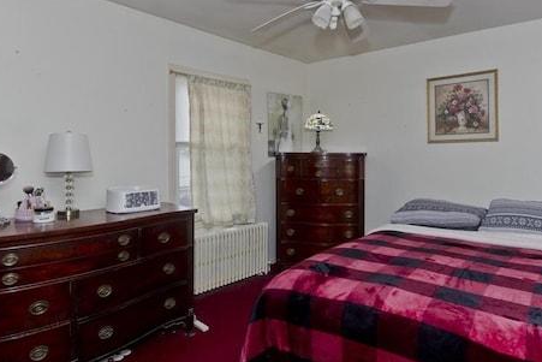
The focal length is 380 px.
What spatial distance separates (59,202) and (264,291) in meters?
1.65

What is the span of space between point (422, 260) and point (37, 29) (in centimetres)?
282

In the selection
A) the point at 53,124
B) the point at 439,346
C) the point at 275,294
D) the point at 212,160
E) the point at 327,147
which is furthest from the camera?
the point at 327,147

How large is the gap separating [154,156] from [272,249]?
170cm

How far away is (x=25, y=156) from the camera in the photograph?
8.50ft

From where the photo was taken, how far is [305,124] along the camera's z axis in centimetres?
425

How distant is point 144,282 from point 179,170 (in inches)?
47.6

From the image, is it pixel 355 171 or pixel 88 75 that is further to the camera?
pixel 355 171

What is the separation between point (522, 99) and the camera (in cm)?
305

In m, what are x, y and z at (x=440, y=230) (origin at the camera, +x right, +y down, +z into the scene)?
(1.31, 0.38, 2.80)

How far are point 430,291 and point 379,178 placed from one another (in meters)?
2.44

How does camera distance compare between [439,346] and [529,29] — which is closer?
[439,346]

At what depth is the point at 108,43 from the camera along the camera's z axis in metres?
2.90

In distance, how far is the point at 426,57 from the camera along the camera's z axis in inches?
141

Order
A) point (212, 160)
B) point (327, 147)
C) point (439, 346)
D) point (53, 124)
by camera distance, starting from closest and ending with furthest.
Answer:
point (439, 346) < point (53, 124) < point (212, 160) < point (327, 147)

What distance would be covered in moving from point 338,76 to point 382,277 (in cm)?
296

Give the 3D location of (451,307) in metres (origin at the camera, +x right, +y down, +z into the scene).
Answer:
(0.74, 0.52, 1.51)

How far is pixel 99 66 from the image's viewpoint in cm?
288

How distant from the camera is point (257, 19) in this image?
312 cm

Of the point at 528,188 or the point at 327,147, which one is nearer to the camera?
the point at 528,188

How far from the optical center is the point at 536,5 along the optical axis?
2611 millimetres

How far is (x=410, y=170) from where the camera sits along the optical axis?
12.3 ft

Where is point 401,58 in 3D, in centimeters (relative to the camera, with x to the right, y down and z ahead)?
(137, -128, 374)
